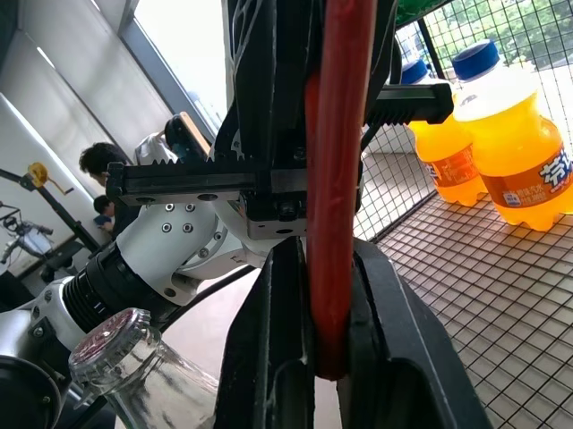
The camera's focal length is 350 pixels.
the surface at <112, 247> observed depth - 8 in
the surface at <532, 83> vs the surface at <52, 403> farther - the surface at <532, 83>
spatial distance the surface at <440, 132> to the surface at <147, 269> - 12 in
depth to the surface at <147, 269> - 8 in
